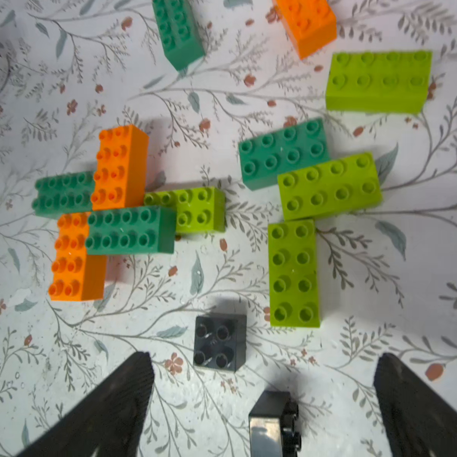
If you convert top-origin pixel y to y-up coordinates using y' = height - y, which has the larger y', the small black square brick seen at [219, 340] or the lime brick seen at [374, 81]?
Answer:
the lime brick
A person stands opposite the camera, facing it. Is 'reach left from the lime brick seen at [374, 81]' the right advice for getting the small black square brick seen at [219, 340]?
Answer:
no
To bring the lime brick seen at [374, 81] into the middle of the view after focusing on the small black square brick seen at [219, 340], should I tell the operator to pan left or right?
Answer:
right
